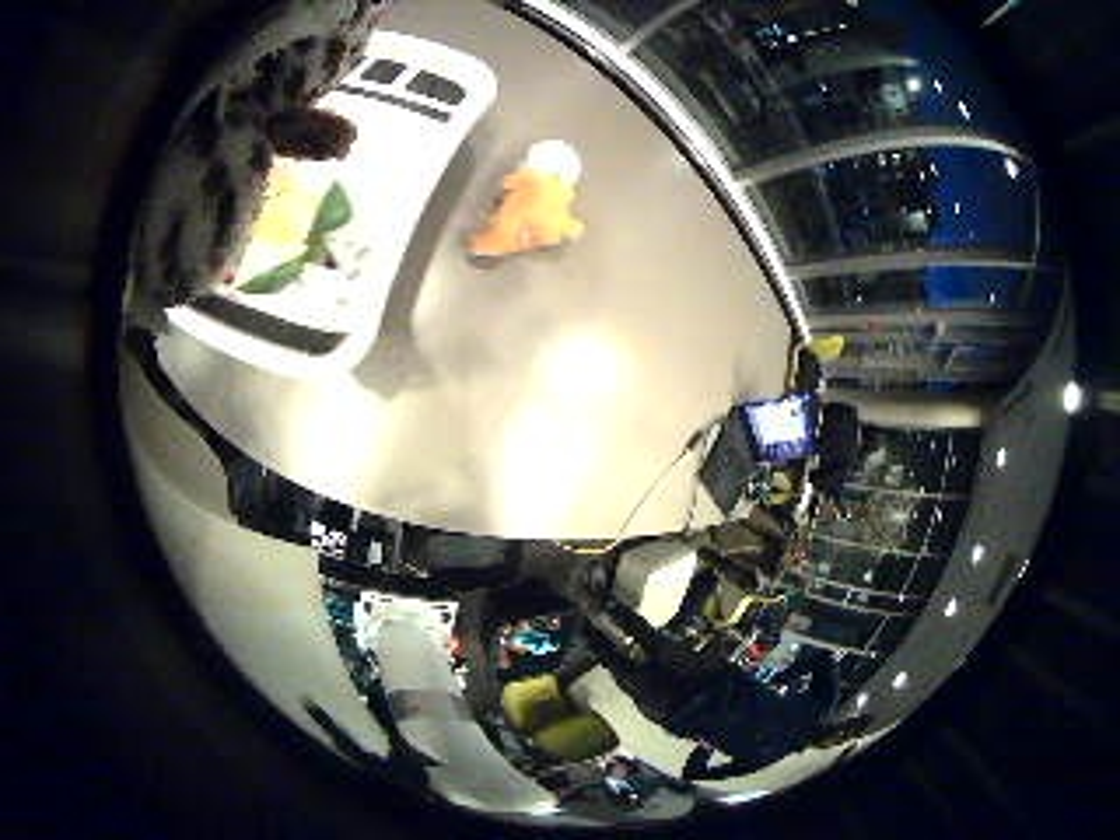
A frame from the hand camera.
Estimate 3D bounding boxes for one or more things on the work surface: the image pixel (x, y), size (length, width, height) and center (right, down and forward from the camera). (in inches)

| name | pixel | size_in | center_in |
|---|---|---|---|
| orange plush toy | [533, 211] | [7.1, 4.3, 3.6] | [-1.6, -10.5, 10.8] |

